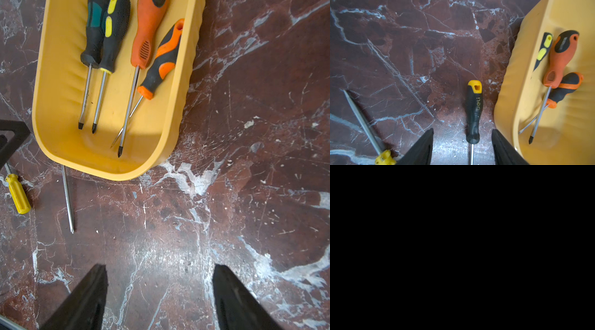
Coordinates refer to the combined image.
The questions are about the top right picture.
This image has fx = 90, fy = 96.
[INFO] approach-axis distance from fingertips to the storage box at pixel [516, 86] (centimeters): 3.5
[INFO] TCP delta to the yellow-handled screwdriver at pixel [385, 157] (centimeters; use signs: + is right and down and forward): [-9.9, 4.8, 0.3]
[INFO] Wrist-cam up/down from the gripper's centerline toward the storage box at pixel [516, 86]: up
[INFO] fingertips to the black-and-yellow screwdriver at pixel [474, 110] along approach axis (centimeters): 3.7
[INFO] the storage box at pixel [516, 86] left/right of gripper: right
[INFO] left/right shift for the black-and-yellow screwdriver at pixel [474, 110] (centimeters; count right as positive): 1.7
